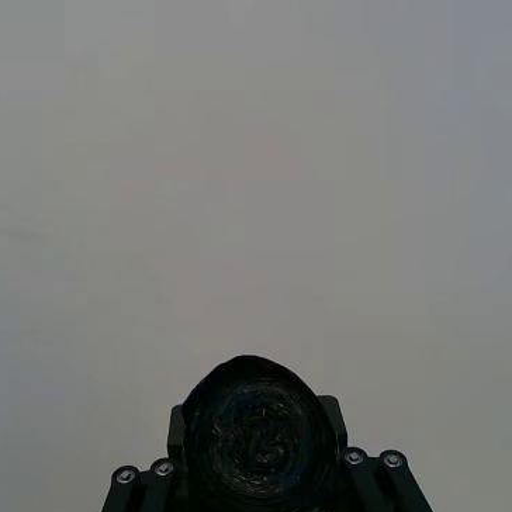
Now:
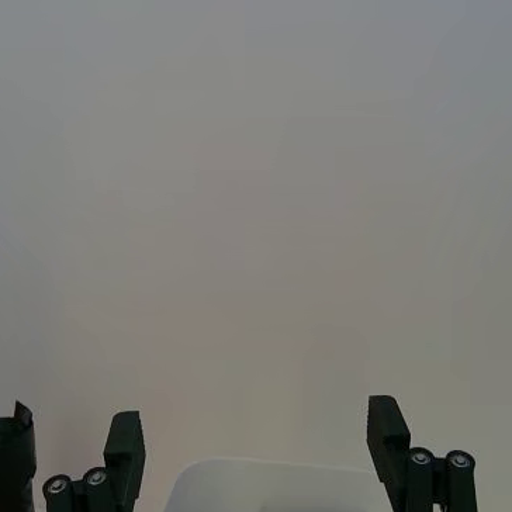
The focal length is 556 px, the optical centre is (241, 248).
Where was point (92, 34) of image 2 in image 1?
[192, 180]
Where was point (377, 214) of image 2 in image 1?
[448, 358]
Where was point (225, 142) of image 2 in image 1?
[306, 282]
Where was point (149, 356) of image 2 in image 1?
hidden
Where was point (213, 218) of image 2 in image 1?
[290, 350]
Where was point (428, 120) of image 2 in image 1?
[498, 275]
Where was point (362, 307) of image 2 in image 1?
[430, 445]
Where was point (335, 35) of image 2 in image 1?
[412, 195]
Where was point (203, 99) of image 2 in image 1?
[288, 242]
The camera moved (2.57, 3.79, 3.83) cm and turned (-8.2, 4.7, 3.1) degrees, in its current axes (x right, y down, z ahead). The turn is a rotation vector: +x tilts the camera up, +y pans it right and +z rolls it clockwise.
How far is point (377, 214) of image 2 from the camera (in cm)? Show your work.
In image 1: (448, 358)
Lens distortion: small
Without the rotation = (448, 358) rotated by (8.2, -4.7, -3.1) degrees = (398, 266)
Parallax in y = 266 − 214 = 52 px
Pixels from centre = 266 − 248 = 18 px
Depth = (focal length × move down − pixels from centre × move ahead) ÷ parallax = (556 × 3.79 − 18 × 3.83) ÷ 52 = (2107.24 − 68.94) ÷ 52 = 2038.3 ÷ 52 = 39.2 cm
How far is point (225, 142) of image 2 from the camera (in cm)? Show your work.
In image 1: (306, 282)
Lens distortion: small
Without the rotation = (306, 282) rotated by (8.2, -4.7, -3.1) degrees = (260, 200)
Parallax in y = 200 − 142 = 58 px
Pixels from centre = 200 − 248 = -48 px
Depth = (focal length × move down − pixels from centre × move ahead) ÷ parallax = (556 × 3.79 − (-48) × 3.83) ÷ 58 = (2107.24 − (-183.84)) ÷ 58 = 2291.08 ÷ 58 = 39.5 cm
